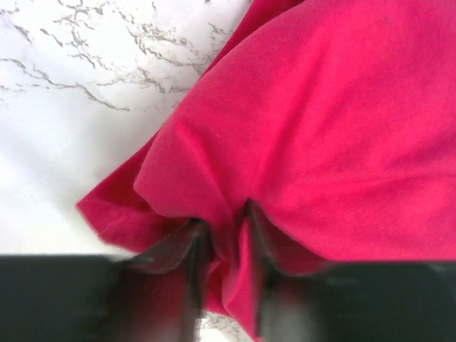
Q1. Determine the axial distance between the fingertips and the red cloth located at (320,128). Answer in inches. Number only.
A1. 0.7

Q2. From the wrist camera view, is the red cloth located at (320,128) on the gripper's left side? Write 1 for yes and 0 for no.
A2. 0

